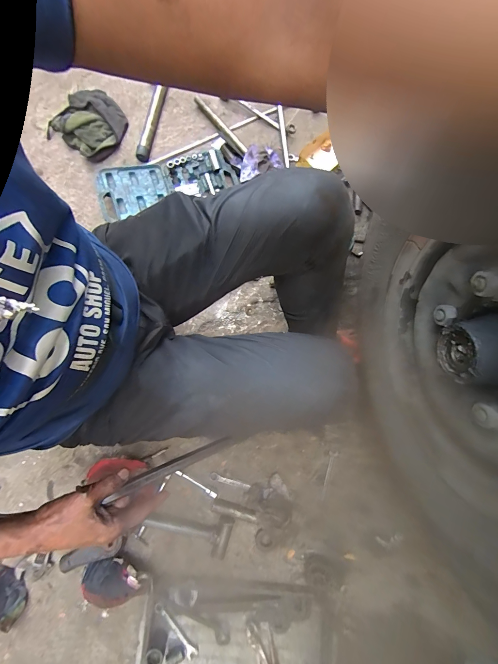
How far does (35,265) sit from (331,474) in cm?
78.3

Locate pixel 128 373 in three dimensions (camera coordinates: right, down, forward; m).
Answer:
(-0.168, 0.058, 0.403)

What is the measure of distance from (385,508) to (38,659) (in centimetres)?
87.9

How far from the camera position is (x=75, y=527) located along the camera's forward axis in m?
0.347

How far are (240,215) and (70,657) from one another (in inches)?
39.86

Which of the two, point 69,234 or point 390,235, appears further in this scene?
point 390,235

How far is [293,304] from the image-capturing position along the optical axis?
22.23 inches

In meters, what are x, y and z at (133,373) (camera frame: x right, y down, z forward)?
(-0.162, 0.058, 0.403)

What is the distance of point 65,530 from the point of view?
342 mm

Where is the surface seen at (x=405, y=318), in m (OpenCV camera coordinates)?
(0.311, -0.027, 0.572)

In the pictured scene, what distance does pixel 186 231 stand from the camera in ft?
1.305

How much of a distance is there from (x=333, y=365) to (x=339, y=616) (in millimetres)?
709

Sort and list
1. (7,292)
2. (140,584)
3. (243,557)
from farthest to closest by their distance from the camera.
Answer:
(243,557)
(140,584)
(7,292)

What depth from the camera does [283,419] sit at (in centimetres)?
39.3

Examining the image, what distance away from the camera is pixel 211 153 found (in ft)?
2.731

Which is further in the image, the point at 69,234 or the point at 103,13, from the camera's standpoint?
the point at 69,234

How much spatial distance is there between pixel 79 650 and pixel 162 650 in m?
0.191

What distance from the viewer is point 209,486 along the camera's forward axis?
28.55 inches

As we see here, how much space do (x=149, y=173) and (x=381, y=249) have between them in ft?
2.190

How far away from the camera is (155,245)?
41.5cm

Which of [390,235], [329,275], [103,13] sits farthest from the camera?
[390,235]

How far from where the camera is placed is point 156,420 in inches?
15.63

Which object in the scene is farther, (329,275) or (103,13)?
(329,275)
